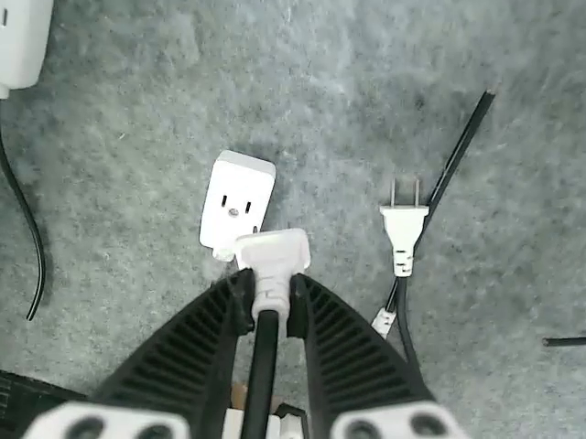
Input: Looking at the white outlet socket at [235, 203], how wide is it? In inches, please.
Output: ~1.2 in
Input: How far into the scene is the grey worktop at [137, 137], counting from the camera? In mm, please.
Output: ~213 mm
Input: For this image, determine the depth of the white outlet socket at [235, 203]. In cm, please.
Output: ~20.4 cm
